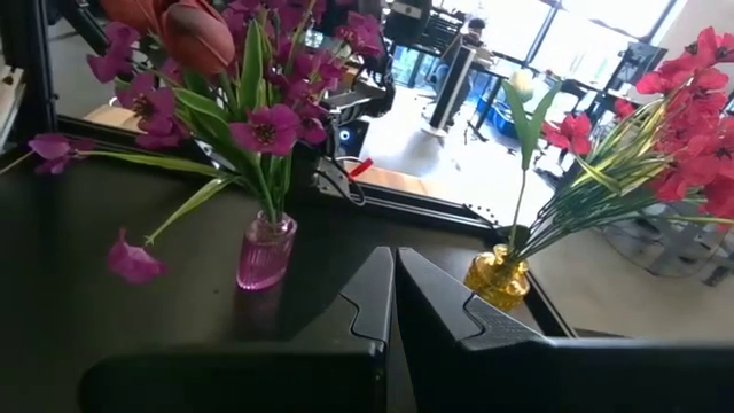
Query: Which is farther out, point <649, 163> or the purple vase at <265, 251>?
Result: purple vase at <265, 251>
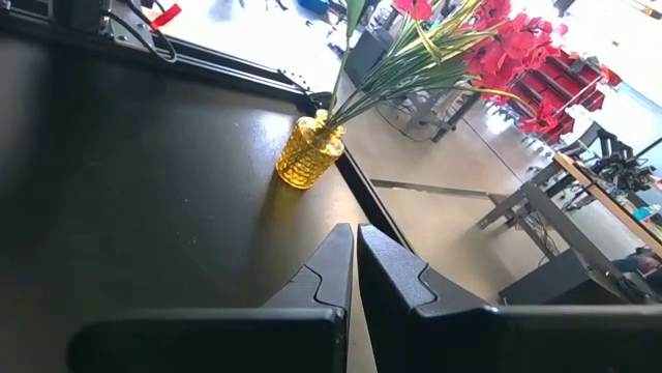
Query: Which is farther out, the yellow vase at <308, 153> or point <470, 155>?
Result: point <470, 155>
